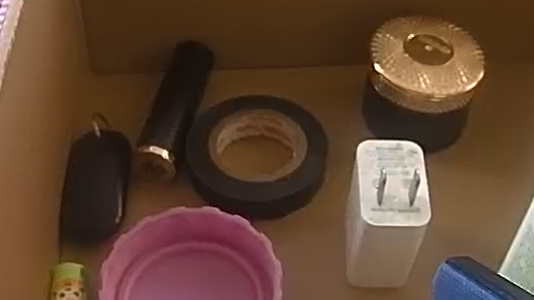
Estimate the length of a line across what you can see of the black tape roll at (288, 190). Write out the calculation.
Physical span ~ 6.3 cm
Opposite edges: (185, 157), (326, 157)
Span in the image = 326 - 185 = 141 px
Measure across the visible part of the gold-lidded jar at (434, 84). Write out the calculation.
Physical span ~ 4.9 cm
Opposite edges: (369, 66), (473, 95)
Span in the image = sqrt((473 - 369)**2 + (95 - 66)**2) = 108 px
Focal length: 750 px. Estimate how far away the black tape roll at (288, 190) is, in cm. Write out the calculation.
Distance = focal length * physical span / span in the image = 750 * 6.3 / 141 = 33.5 cm
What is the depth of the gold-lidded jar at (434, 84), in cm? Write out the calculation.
Distance = focal length * physical span / span in the image = 750 * 4.9 / 108 = 34.0 cm
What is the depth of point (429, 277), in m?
0.30
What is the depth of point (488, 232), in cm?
31.3
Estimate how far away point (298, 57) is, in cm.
39.1
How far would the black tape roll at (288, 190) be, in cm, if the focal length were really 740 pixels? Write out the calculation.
Distance = focal length * physical span / span in the image = 740 * 6.3 / 141 = 33.1 cm
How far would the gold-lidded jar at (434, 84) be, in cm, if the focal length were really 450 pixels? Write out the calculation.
Distance = focal length * physical span / span in the image = 450 * 4.9 / 108 = 20.4 cm
